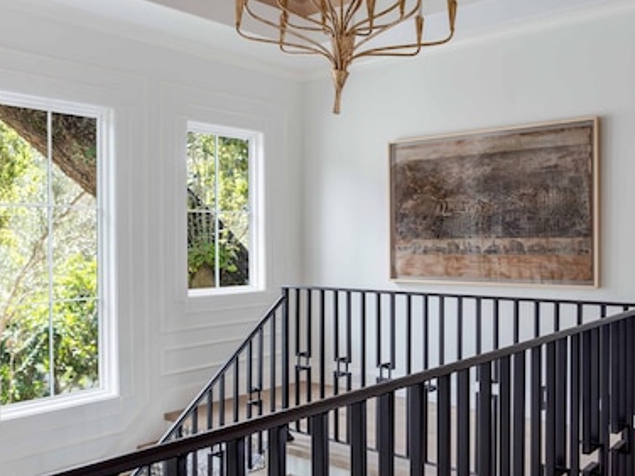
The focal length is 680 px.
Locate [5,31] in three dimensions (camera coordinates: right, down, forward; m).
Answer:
(-1.80, -1.20, 4.02)

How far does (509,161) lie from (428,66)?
3.31 ft

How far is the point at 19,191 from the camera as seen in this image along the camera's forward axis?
423 cm

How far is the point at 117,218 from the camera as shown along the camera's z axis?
15.0 ft

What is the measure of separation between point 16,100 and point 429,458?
320cm

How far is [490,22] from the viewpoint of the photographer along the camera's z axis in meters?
4.28

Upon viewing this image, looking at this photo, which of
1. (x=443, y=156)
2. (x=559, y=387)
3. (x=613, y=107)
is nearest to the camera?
(x=559, y=387)

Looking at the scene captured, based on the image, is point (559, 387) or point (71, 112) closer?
point (559, 387)

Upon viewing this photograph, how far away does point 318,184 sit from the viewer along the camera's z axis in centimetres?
573

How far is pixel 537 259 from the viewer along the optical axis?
14.3 feet

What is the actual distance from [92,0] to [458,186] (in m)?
2.65

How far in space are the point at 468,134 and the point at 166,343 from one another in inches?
102

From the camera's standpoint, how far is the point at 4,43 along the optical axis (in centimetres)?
401

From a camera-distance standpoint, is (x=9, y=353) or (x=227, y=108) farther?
(x=227, y=108)

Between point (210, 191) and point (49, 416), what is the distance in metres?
1.96

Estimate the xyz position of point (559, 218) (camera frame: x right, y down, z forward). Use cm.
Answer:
(156, -13, 425)

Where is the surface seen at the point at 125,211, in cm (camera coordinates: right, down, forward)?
(-128, -18, 462)

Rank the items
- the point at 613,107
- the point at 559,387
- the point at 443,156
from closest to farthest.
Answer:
the point at 559,387, the point at 613,107, the point at 443,156

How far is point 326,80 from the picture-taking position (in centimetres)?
566

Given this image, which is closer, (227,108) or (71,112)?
(71,112)

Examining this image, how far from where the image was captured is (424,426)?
5.28 ft

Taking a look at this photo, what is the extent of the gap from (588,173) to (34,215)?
3453 mm

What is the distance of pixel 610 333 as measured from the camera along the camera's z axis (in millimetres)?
2420
